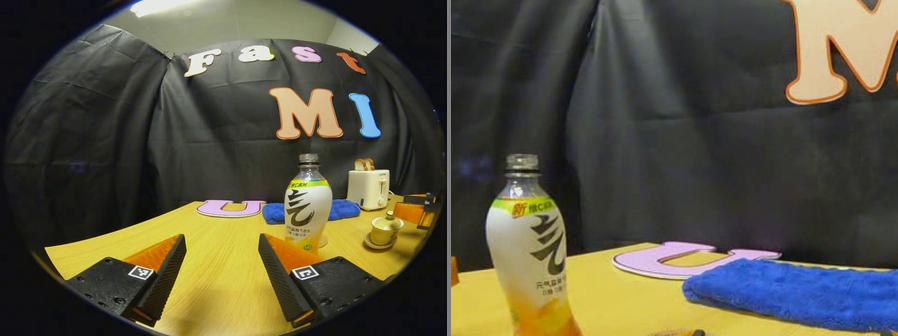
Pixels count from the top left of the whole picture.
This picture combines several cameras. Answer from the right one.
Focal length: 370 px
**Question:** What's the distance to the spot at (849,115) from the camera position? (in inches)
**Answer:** 24.6 inches.

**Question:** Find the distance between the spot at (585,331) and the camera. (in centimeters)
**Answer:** 38.5 centimeters.

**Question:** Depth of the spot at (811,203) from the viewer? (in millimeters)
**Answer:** 688 millimeters.

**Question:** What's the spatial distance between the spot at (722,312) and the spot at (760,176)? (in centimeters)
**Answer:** 40.7 centimeters.

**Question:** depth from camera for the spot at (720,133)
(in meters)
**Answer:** 0.847 meters.

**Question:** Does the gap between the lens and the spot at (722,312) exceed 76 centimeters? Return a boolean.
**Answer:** False

